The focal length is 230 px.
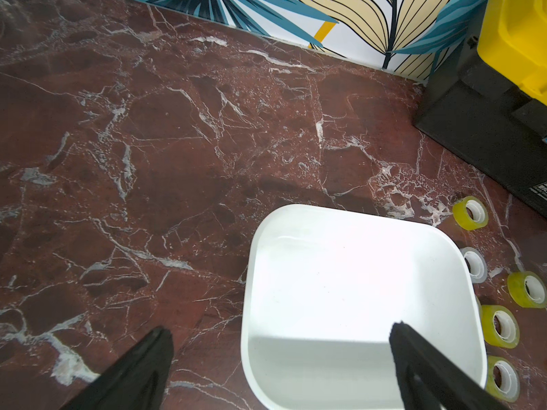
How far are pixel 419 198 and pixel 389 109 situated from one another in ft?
0.527

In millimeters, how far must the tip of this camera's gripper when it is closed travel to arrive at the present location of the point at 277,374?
178

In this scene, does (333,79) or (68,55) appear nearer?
(68,55)

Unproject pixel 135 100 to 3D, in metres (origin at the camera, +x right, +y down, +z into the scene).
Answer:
(-0.179, -0.128, 0.305)

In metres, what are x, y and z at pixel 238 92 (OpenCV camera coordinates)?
(-0.052, -0.157, 0.345)

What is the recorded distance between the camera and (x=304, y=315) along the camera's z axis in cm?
25.9

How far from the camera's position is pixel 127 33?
33.7cm

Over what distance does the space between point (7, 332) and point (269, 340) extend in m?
0.231

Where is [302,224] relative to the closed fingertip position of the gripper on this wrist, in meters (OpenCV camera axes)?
(0.031, -0.028, 0.176)

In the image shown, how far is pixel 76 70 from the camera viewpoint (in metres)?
0.301

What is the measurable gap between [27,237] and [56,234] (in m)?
0.023

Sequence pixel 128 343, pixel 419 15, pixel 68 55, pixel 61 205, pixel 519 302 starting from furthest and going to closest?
1. pixel 419 15
2. pixel 519 302
3. pixel 68 55
4. pixel 61 205
5. pixel 128 343

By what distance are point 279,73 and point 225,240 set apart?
0.270m

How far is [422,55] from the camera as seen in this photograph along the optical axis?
442 mm

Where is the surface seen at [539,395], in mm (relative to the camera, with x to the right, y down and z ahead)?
(352, 236, 293)

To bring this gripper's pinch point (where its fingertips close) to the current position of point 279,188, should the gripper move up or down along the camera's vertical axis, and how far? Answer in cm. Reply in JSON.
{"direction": "up", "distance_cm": 7.1}

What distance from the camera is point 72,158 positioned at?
0.265m

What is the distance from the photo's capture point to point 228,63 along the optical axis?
0.360m

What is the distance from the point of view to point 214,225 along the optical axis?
27.5 centimetres

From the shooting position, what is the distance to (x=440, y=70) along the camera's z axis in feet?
1.334

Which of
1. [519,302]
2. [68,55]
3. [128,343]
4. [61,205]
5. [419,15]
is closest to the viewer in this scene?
[128,343]

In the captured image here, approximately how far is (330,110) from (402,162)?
14.3 centimetres

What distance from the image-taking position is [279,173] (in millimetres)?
316

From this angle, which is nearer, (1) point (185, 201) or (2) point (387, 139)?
(1) point (185, 201)

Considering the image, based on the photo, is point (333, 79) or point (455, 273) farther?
point (333, 79)

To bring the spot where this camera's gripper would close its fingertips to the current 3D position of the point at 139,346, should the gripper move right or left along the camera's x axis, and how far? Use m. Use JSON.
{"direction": "left", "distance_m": 0.049}

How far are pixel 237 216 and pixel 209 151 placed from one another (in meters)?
0.090
